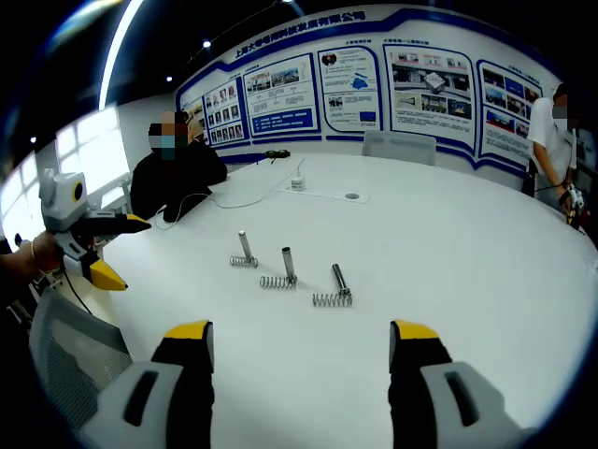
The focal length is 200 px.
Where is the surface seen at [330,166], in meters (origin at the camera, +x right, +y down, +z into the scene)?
(0.122, -0.283, 0.827)

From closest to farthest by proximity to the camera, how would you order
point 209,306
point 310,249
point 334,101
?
point 209,306
point 310,249
point 334,101

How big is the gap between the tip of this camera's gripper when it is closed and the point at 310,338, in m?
0.100

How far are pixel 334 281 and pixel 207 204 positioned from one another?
1.717 feet

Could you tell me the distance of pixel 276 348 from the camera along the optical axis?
0.638ft

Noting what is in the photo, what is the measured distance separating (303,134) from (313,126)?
188 mm

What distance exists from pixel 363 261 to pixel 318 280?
3.22 inches

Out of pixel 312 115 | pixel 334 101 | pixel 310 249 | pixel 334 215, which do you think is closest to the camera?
pixel 310 249

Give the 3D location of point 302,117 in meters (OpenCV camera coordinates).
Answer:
(-0.003, -1.444, 2.197)

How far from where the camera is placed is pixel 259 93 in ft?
7.409

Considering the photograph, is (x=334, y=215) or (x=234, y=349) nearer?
(x=234, y=349)

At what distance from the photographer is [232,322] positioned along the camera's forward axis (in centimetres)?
22.8

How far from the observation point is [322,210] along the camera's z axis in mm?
472

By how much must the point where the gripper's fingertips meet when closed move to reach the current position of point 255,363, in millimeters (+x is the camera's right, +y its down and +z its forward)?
(-56, 84, 52)

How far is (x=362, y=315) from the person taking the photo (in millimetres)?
221

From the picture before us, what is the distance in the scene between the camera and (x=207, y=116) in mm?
2973

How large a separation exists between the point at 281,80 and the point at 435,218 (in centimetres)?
258.6

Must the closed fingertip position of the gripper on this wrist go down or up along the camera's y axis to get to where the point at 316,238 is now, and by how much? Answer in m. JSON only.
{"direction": "up", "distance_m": 0.047}

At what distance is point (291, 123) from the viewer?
91.02 inches

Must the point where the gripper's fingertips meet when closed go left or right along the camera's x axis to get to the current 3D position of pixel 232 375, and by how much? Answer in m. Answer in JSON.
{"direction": "left", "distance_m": 0.081}

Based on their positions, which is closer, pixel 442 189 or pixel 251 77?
pixel 442 189

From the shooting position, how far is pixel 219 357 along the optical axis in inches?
7.17

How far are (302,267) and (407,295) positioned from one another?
0.551 ft

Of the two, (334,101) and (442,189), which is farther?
(334,101)

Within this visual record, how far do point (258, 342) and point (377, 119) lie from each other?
222.5 centimetres

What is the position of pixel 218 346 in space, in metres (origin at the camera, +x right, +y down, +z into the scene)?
(-0.103, 0.141, 0.195)

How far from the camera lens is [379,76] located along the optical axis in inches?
57.26
